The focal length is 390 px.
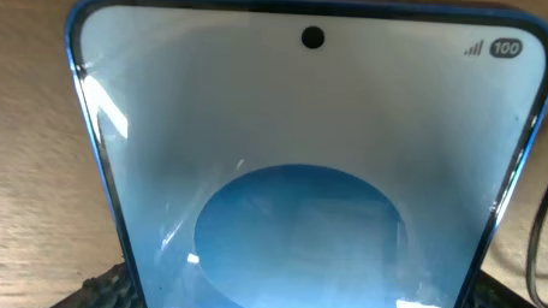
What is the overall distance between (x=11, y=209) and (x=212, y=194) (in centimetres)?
16.9

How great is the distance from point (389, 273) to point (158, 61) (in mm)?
62

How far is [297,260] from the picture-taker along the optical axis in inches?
3.25

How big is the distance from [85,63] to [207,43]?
0.020 metres

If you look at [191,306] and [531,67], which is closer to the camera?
[531,67]

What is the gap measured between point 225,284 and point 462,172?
0.055 m

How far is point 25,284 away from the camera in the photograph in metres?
0.219

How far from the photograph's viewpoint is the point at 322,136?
2.72 inches

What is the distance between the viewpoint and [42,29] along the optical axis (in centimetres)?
16.5

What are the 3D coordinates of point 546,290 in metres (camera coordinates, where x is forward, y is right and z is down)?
(0.238, 0.177, 0.089)

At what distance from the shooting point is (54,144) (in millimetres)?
186

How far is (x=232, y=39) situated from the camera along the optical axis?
0.205 ft

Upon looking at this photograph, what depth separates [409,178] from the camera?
0.233 ft

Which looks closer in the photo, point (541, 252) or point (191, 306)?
point (191, 306)

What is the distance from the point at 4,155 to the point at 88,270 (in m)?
0.072

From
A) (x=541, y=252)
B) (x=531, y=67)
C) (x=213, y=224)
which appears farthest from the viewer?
(x=541, y=252)

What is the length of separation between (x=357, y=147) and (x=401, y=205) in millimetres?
16

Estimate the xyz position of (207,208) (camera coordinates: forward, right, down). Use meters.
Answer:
(0.078, -0.013, 0.011)

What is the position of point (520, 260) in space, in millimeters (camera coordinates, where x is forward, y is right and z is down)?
(227, 152, 65)

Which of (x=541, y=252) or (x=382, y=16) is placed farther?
(x=541, y=252)

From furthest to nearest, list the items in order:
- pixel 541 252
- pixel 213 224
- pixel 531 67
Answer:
pixel 541 252 → pixel 213 224 → pixel 531 67

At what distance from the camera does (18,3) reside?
0.528ft

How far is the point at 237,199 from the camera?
0.252 ft
